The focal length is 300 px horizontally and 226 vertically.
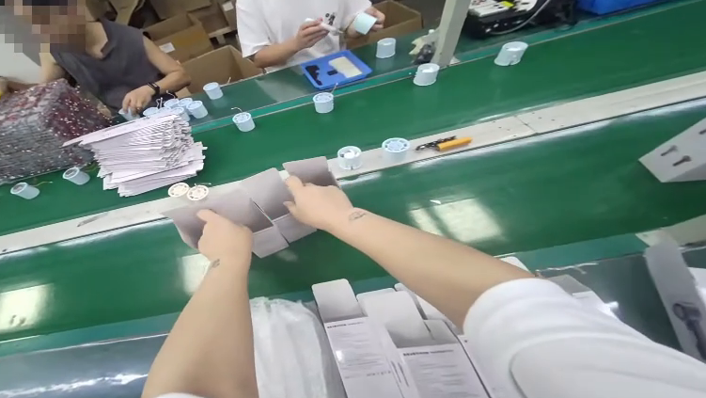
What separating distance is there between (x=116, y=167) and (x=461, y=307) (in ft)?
2.85

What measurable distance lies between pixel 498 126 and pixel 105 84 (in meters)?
1.36

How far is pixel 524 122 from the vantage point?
33.18 inches

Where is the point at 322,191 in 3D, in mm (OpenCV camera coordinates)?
(-48, -14, 455)

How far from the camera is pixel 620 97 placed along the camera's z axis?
34.34 inches

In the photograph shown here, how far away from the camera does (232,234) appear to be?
395 mm

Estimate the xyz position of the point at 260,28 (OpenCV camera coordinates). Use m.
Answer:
(-0.316, -0.784, 0.971)

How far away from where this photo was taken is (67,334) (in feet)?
1.60

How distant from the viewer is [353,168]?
750 millimetres

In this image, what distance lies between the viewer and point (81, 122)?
0.77m

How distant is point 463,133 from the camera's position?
81.1 centimetres

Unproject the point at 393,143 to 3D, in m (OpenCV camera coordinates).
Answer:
(0.081, -0.168, 0.740)

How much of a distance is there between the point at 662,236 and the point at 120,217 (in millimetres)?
1122

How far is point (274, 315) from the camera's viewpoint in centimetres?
50.2

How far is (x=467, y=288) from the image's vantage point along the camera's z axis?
0.31 m

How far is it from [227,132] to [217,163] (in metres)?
0.14
